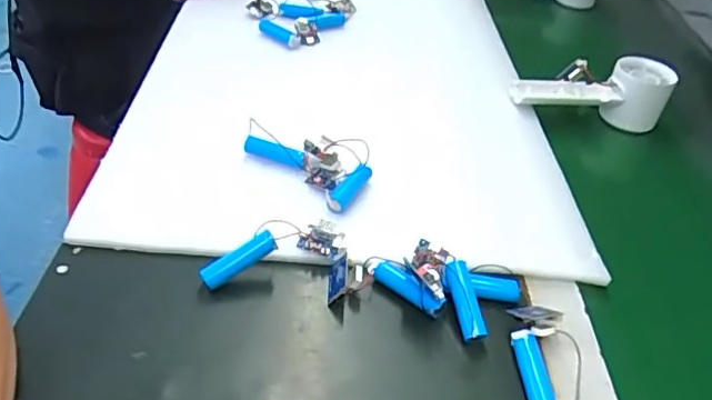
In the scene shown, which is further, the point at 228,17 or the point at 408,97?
the point at 408,97

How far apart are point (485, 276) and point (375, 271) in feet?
0.236

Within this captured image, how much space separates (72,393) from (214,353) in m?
0.075

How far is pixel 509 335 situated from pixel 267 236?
161 millimetres

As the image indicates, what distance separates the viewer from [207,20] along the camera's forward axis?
2.332 feet

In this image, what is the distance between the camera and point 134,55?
0.905m

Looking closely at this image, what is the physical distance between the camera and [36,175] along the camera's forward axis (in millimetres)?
1833

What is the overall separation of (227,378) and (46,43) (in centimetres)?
79.5

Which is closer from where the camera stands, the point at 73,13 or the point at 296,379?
the point at 296,379

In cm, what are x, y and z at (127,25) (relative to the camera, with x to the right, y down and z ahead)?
(-32.0, -24.5, 86.7)

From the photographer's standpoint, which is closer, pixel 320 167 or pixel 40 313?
pixel 40 313

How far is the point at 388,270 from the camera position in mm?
397

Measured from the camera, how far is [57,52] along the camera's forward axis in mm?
944

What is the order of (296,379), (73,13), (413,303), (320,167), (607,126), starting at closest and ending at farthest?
(296,379) → (413,303) → (320,167) → (607,126) → (73,13)

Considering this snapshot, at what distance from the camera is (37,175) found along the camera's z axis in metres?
1.831

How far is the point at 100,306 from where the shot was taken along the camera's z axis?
1.224 ft

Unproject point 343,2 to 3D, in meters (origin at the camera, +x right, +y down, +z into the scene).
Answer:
(-0.014, -0.229, 0.721)

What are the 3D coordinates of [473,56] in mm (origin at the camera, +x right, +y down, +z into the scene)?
(189, -231, 996)

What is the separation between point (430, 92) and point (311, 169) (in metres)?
0.606

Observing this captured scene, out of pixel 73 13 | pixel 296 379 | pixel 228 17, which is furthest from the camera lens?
pixel 73 13

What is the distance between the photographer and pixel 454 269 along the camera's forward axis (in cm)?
38.0

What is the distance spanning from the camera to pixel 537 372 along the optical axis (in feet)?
1.171

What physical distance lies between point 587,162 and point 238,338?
0.441 metres
